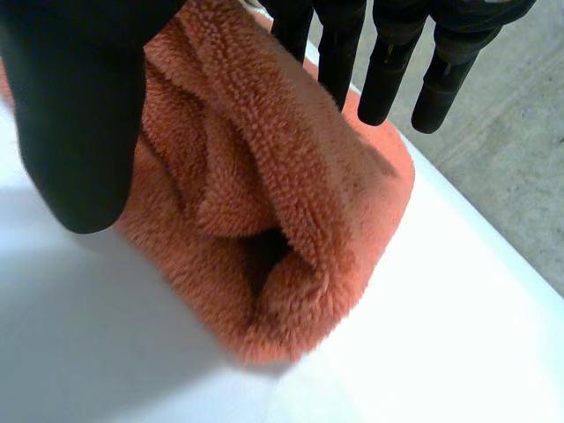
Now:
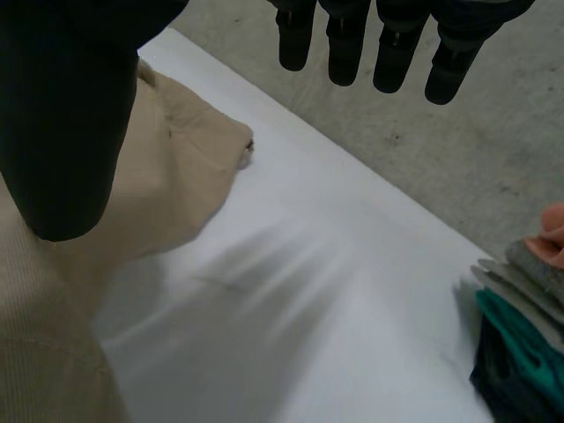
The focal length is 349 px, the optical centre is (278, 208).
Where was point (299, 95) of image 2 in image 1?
[448, 149]
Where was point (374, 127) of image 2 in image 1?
[544, 210]
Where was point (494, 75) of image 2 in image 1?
out of view
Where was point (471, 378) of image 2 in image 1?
out of view
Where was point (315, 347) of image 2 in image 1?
out of view
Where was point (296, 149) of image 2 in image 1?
[457, 218]
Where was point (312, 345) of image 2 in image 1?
out of view
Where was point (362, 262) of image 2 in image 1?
out of view
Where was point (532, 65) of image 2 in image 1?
out of view
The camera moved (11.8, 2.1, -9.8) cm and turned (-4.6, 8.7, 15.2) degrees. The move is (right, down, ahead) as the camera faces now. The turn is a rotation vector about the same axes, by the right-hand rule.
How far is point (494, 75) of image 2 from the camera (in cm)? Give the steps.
In image 1: out of view, so can't triangulate
Estimated depth ≈ 55.5 cm
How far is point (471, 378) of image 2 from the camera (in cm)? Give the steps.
In image 1: out of view, so can't triangulate
Estimated depth ≈ 29.7 cm
